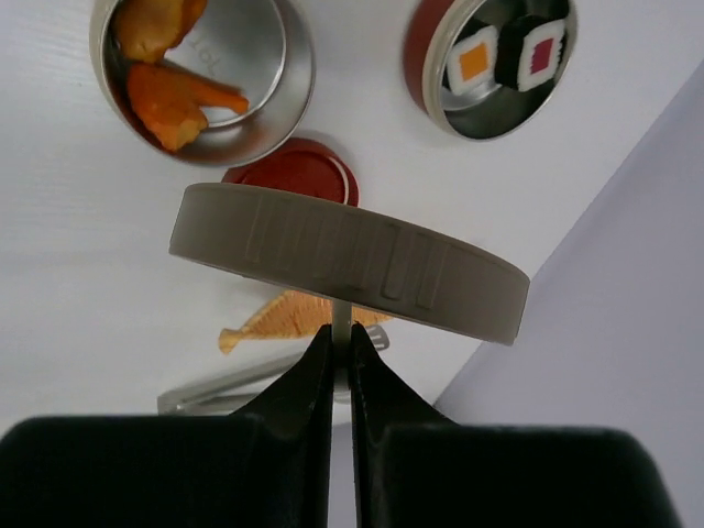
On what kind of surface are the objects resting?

A white tabletop

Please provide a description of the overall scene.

A black gripper holds a round grey-beige lid above a pale surface. Around it are a metal container with orange pieces, a red-sided container with two sushi-like pieces, and a red round object. An orange fish-shaped item and a metal utensil are partly visible beneath the lid.

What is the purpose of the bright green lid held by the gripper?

The lid held by the gripper is grey-beige rather than bright green, and it appears to be a cover for a container.

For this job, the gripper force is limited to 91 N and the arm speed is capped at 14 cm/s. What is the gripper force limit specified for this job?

The gripper force limit is 91 N.

please estimate depth for the round grey-beige lid at pixel [347, 265]

About 0.091 meters.

